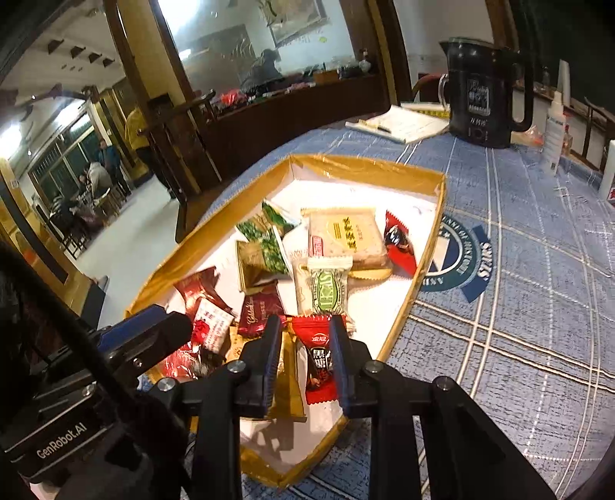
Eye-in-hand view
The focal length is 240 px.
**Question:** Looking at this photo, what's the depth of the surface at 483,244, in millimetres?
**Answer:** Around 195 millimetres

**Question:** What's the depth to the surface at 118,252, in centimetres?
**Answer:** Around 217.8 centimetres

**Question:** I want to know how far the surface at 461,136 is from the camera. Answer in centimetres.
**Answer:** Around 37.0 centimetres

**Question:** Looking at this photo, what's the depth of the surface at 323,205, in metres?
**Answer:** Around 0.294 metres

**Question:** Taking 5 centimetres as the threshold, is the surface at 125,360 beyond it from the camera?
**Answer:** Yes

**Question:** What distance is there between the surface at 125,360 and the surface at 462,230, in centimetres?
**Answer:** Around 29.8 centimetres

